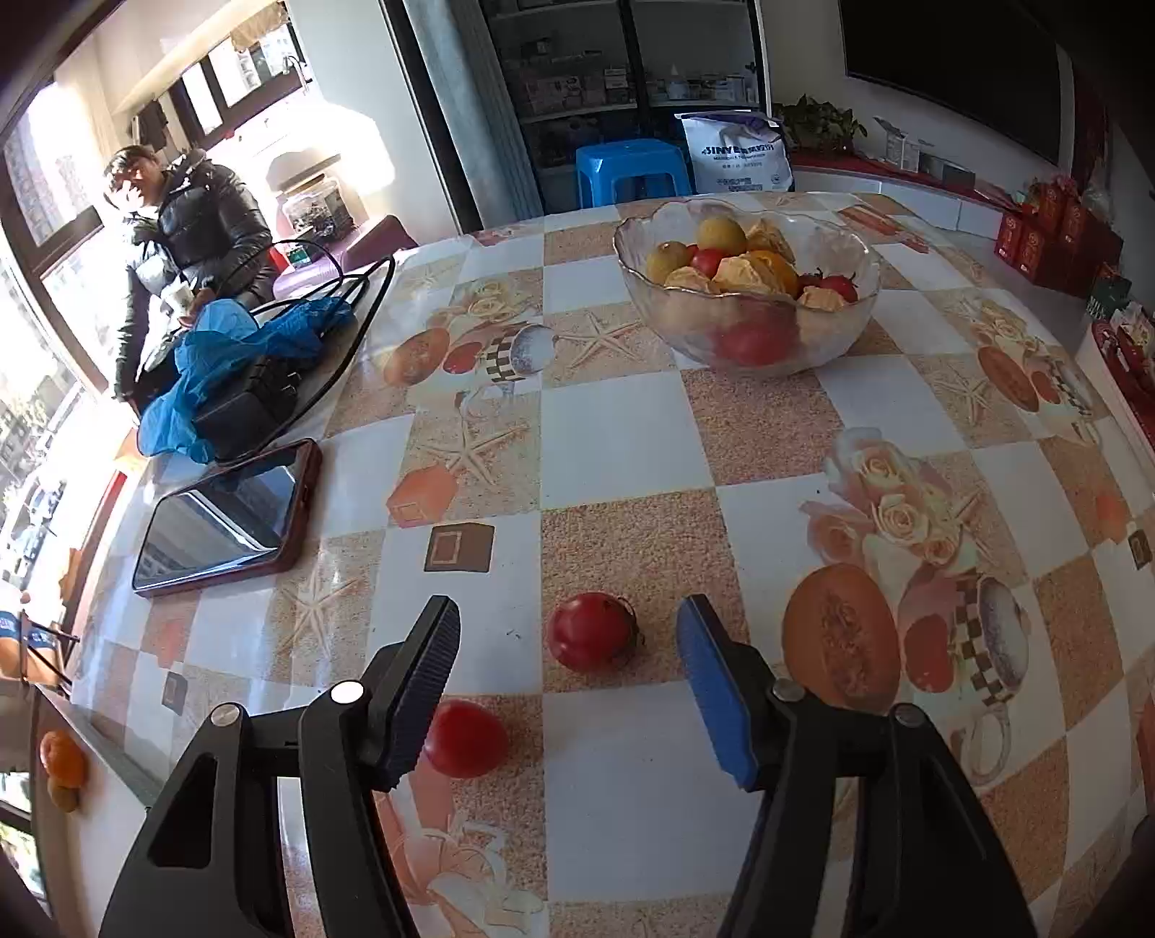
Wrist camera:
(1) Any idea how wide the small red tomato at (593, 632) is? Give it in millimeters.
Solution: Maybe 25 mm.
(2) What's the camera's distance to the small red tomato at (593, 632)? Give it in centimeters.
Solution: The camera is 11.1 cm from the small red tomato at (593, 632).
